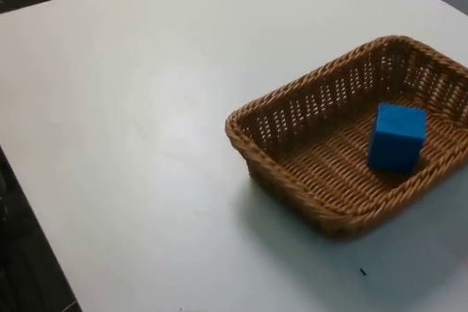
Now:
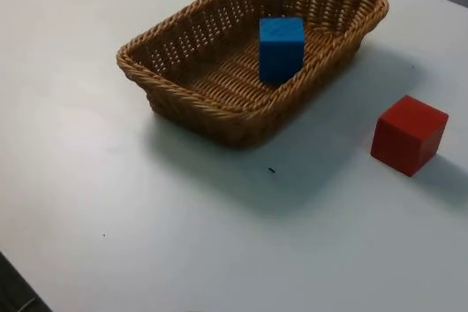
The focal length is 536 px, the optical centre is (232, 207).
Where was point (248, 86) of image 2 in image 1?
[353, 169]
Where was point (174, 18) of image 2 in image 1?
[290, 87]
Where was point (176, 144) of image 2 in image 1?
[267, 220]
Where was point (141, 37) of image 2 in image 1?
[253, 104]
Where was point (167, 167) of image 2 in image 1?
[254, 245]
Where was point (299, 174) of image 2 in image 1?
[392, 284]
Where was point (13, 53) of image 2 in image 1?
[125, 85]
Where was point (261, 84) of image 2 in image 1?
[367, 169]
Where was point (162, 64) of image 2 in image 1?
[269, 131]
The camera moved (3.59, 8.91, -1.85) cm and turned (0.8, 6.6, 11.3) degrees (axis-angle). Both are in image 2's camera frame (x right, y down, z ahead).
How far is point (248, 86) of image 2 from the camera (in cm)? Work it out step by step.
Same point in image 1: (353, 169)
Lens distortion: small
Without the rotation = (353, 169) rotated by (-0.8, -6.6, -11.3) degrees = (281, 161)
Parallax in y = 161 - 86 = 75 px
Pixels from centre = 161 - 207 = -46 px
Depth = (focal length * move down - pixels from centre * move ahead) / parallax = (536 * 8.91 - (-46) * (-1.85)) / 75 = (4775.76 - 85.1) / 75 = 4690.66 / 75 = 62.5 cm
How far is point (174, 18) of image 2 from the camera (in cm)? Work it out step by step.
Same point in image 1: (290, 87)
Lens distortion: small
Without the rotation = (290, 87) rotated by (-0.8, -6.6, -11.3) degrees = (205, 92)
Parallax in y = 92 - 18 = 74 px
Pixels from centre = 92 - 207 = -115 px
Depth = (focal length * move down - pixels from centre * move ahead) / parallax = (536 * 8.91 - (-115) * (-1.85)) / 74 = (4775.76 - 212.75) / 74 = 4563.01 / 74 = 61.7 cm
